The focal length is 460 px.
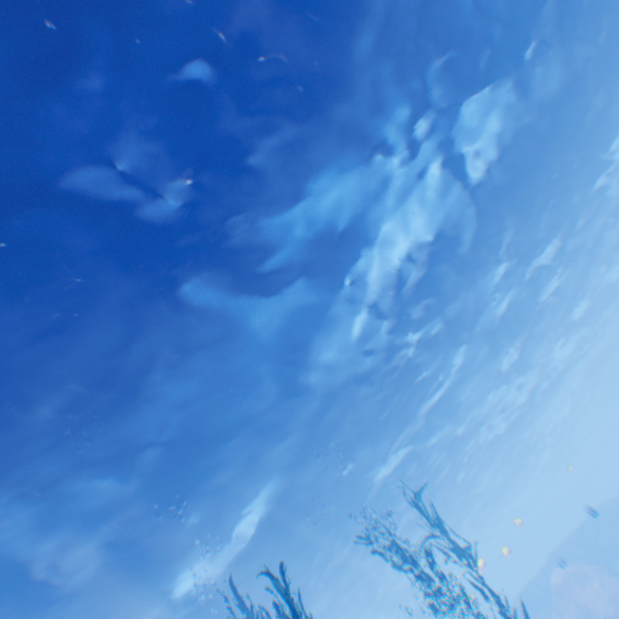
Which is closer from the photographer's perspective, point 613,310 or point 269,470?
point 269,470

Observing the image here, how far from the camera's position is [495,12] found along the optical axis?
11.6m

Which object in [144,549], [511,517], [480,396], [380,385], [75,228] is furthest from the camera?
[480,396]

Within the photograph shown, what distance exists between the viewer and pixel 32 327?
818cm

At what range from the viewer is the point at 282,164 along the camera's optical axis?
388 inches

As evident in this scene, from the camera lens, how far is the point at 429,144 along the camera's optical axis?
12759mm

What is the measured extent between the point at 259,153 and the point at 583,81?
13498mm

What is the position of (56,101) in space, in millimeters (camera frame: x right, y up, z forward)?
(-3860, 3181, 6415)

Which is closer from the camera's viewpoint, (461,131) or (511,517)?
(461,131)

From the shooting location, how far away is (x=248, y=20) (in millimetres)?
7617

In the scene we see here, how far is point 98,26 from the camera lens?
6224 millimetres

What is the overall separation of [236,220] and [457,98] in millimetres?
7227

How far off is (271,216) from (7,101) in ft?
18.7

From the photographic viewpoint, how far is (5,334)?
312 inches

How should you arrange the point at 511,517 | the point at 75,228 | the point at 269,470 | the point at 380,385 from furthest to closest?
the point at 511,517 > the point at 380,385 > the point at 269,470 > the point at 75,228

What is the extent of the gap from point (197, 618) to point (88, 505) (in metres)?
10.9

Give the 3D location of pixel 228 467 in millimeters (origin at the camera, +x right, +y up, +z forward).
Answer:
(-2663, -4934, 15051)

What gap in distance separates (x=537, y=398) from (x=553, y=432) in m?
15.0

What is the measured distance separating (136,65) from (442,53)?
781 cm

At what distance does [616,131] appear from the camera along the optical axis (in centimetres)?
2039

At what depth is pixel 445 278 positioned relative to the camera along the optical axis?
17590 mm

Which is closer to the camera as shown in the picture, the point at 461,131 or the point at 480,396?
the point at 461,131

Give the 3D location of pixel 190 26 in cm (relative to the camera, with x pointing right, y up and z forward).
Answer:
(-197, 470, 706)
